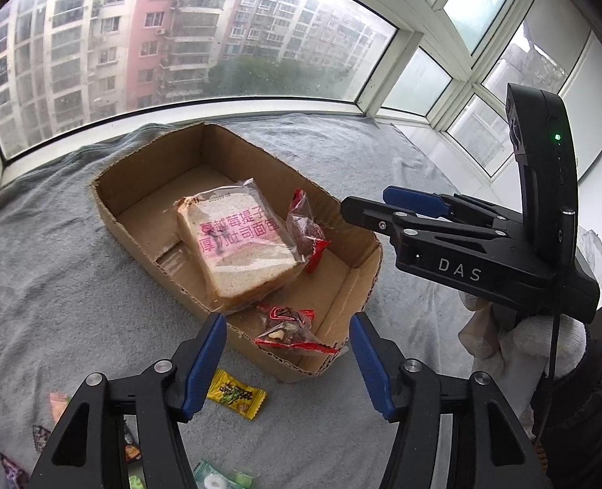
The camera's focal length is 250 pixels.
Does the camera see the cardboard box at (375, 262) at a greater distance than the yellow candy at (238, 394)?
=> yes
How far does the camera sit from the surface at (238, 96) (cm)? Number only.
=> 41.4
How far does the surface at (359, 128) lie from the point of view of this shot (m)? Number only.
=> 0.594
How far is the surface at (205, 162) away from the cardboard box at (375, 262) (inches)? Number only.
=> 9.7
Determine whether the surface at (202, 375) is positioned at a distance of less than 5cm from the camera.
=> no
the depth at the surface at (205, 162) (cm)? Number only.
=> 30.6
